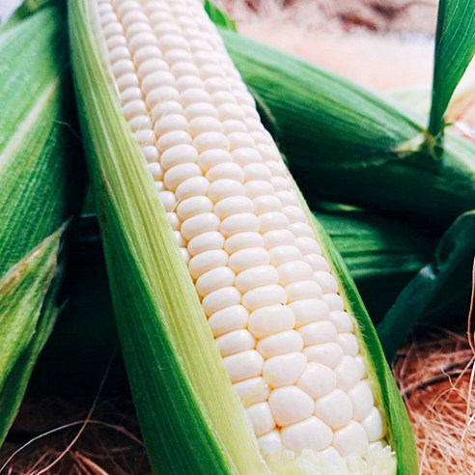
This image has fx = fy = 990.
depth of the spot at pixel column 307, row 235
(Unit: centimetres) ~24.5 cm
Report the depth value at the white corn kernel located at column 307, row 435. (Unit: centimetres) ~21.6 cm
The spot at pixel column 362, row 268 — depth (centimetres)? ~29.1 cm
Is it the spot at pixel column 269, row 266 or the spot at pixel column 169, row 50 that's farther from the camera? The spot at pixel column 169, row 50
